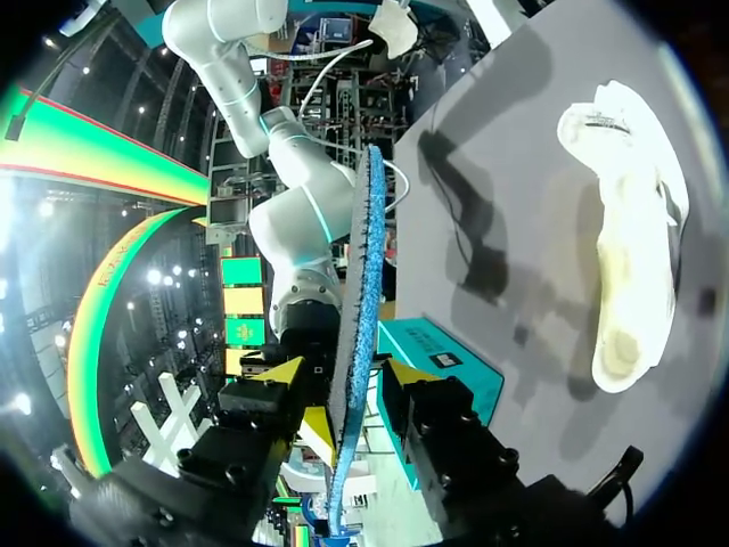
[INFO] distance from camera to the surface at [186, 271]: 504.1 cm
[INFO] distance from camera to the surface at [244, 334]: 644.3 cm
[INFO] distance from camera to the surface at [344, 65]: 191.8 cm
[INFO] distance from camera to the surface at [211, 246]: 601.0 cm
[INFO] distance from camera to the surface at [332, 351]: 19.6 cm
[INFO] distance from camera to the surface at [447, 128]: 48.4 cm
